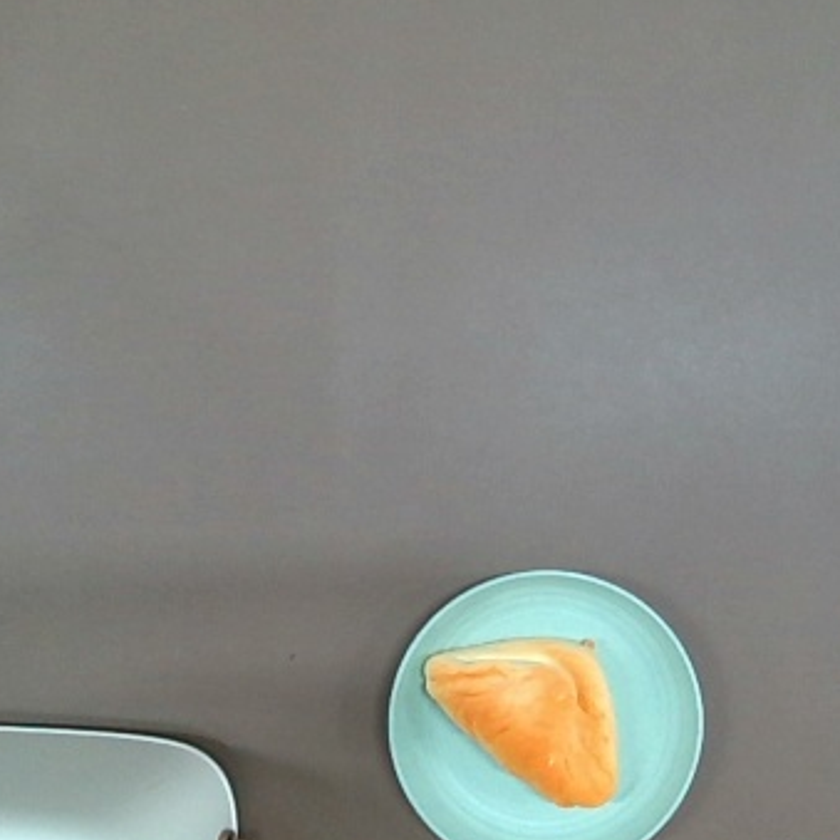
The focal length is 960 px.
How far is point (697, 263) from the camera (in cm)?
60.8
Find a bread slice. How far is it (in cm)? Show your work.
Location: (533, 702)
Edge pixels: (457, 723), (615, 723)
Size in the image = 615 - 457 = 158 px
True size ≈ 10.1 cm
Distance from the camera = focal length * true size / size in the image = 960 * 10.1 / 158 = 61.4 cm
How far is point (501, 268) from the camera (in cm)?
60.6
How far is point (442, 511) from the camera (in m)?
0.62
